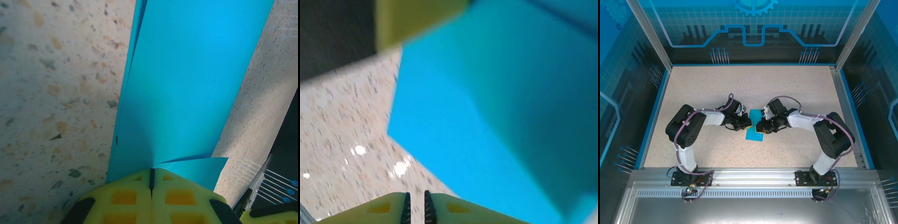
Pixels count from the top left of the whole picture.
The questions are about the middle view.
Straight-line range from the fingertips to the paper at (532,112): 49 mm.
